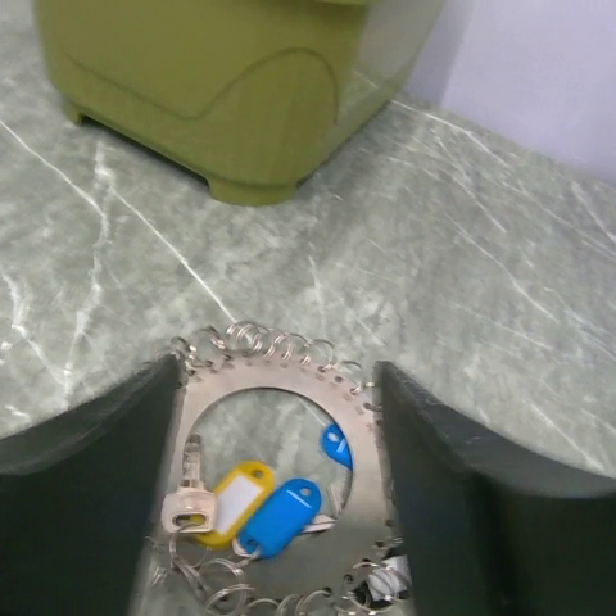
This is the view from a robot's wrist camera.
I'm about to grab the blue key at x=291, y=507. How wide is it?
The blue key at x=291, y=507: about 0.021 meters.
